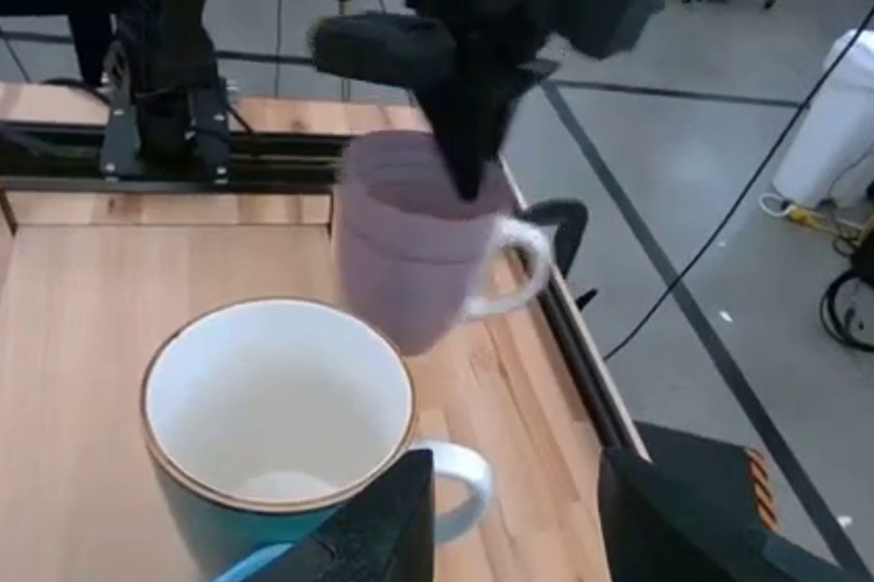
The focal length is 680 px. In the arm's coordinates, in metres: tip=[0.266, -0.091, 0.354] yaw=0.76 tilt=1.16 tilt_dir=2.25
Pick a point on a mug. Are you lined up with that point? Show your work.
Mug: at (409, 239)
Spot straight below the gripper: below the image
Gap right in the image: about -0.017 m
Gap up in the image: about 0.205 m
Image right, in the arm's axes = (cos(yaw), sin(yaw)) = (cos(0.76), sin(0.76)) = (0.725, 0.689)
Image up, in the arm's axes = (-sin(yaw), cos(yaw)) = (-0.689, 0.725)
Move = gap right * image right + gap up * image up = -0.017 * (0.725, 0.689) + 0.205 * (-0.689, 0.725) = (-0.154, 0.137) m
Goal = tip + move = (0.266, -0.091) + (-0.154, 0.137) = (0.112, 0.046) m
Length of the move = sqrt((-0.154)^2 + 0.137^2) = 0.206 m
Lined up (within 0.02 m)? 0.206 >= 0.02, so no
